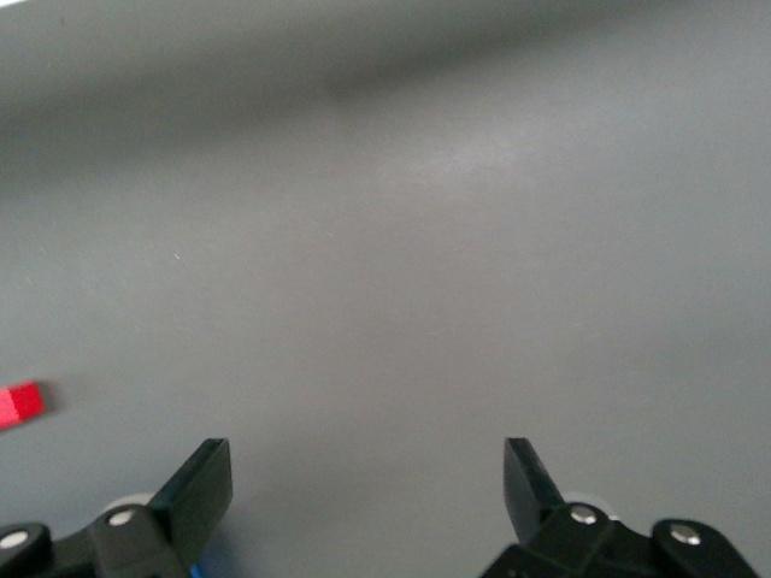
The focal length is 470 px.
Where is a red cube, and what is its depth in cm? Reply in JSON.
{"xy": [22, 405], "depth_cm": 51.5}
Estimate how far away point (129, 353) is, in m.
0.521
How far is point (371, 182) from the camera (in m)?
0.519
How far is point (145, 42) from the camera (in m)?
0.504
